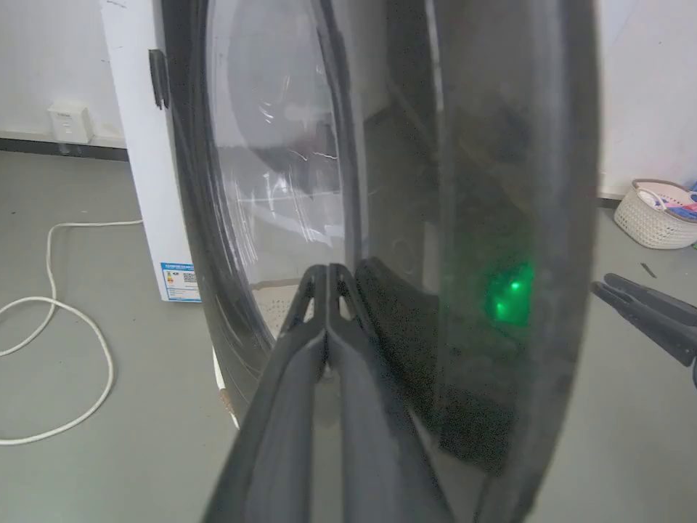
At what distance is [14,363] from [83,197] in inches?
19.14

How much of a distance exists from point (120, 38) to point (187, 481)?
1.958 feet

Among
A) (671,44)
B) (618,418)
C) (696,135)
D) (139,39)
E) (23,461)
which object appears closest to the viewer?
(139,39)

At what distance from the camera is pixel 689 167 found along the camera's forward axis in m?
1.275

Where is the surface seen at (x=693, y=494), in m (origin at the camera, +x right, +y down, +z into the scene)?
(0.657, 0.444, 0.670)

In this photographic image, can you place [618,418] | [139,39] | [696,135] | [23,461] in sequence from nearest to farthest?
[139,39], [23,461], [618,418], [696,135]

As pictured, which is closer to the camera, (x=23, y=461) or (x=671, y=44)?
(x=23, y=461)

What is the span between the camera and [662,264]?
119.4 centimetres

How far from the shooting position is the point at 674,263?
1.211 metres

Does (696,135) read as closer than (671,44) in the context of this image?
No

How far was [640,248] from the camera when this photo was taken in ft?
4.099

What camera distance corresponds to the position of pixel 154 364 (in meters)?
0.628

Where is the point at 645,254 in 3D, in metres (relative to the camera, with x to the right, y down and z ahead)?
(1.006, -0.023, 1.221)

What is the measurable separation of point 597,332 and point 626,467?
0.334 m

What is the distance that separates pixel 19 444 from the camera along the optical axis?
49.9 centimetres

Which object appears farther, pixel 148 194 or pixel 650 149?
pixel 650 149

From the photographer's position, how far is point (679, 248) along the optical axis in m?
1.281

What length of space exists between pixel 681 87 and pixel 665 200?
361 mm

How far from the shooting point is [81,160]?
3.289 feet

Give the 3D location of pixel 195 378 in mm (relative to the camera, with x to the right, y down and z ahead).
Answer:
(-274, 209, 626)

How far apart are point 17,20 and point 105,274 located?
65.3cm

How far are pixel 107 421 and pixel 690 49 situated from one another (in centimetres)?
165.6

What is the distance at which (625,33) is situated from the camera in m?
0.934
